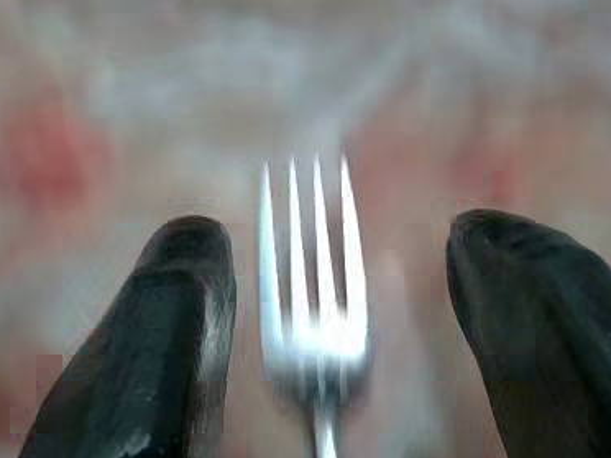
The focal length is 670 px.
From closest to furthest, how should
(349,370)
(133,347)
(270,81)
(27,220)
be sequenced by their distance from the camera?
(133,347) < (349,370) < (27,220) < (270,81)

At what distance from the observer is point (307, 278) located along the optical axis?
5.98 inches

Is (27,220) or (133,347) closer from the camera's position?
(133,347)

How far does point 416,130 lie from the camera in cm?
19.8

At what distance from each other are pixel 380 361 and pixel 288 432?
0.079 ft

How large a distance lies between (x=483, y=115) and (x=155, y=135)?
0.101 meters

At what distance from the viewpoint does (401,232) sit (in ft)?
0.541

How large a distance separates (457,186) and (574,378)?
0.384 ft

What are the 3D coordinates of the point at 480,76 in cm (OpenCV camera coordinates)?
(5.8, -5.1, 22.0)

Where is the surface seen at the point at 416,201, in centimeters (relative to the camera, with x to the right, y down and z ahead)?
(2.9, -0.8, 17.4)

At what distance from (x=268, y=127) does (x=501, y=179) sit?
0.226ft

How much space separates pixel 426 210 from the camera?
17.2cm

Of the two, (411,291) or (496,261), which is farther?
(411,291)

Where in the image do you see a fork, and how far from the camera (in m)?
(316, 340), 0.139 m

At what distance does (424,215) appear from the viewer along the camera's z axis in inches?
6.69

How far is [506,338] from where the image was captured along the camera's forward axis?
0.282 ft

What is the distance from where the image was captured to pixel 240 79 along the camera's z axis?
0.718 ft

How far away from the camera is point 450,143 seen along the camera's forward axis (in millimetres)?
194
